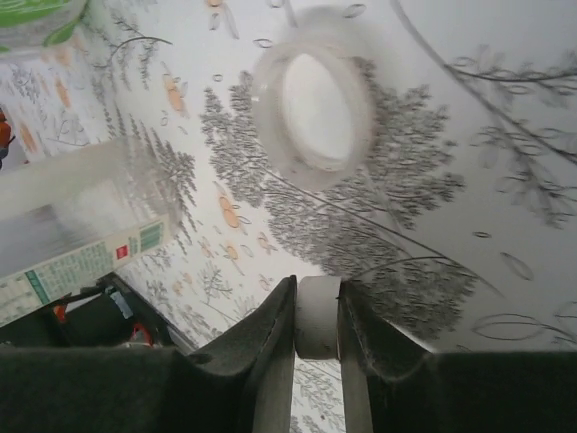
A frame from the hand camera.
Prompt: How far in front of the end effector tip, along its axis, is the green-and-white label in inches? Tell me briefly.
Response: 1.5 inches.

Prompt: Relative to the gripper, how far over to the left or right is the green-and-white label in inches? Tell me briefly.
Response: Approximately 4.7 inches left.

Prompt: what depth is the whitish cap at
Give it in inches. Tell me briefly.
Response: Looks like 5.3 inches.

